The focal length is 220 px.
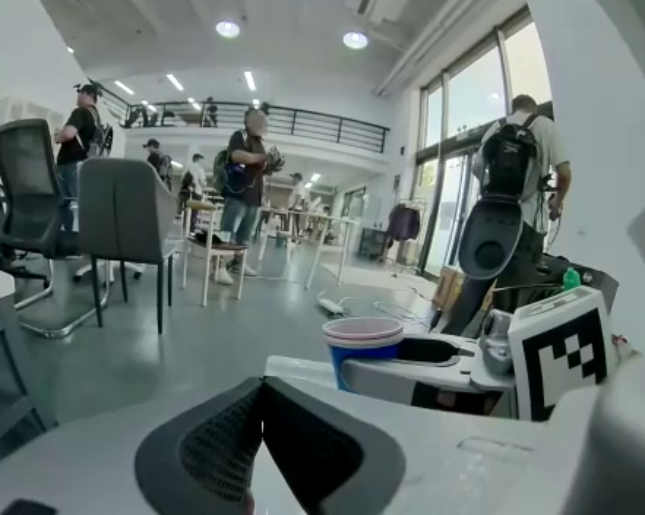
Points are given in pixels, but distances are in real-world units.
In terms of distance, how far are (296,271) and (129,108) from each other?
6.850 m

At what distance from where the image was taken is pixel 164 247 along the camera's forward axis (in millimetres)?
799

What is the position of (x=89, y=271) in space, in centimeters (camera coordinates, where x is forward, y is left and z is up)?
(116.5, 187.0, -10.3)

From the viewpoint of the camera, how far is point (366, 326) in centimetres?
21.4

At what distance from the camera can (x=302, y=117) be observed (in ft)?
17.368

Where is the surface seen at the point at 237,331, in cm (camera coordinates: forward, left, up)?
(114.5, 46.8, -42.6)

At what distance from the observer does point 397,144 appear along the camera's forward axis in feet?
17.105

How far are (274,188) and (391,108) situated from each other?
3.936 metres

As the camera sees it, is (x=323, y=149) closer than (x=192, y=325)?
No

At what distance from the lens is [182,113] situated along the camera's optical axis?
186.27 inches

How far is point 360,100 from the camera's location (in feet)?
17.885

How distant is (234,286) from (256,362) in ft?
3.330

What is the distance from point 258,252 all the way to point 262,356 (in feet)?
8.650

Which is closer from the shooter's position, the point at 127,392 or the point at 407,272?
the point at 127,392

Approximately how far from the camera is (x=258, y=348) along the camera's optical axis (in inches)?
41.20

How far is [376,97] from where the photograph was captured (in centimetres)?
549.9

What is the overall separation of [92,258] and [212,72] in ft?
22.305

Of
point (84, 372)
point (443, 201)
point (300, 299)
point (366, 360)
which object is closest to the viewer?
point (366, 360)

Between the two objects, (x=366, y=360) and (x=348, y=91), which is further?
(x=348, y=91)

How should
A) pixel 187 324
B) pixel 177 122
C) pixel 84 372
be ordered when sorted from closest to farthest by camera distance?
1. pixel 84 372
2. pixel 187 324
3. pixel 177 122

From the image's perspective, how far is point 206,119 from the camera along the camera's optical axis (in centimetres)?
491.4

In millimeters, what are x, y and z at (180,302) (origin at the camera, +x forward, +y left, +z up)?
(1253, 937, -304)

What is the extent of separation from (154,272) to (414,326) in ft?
7.721
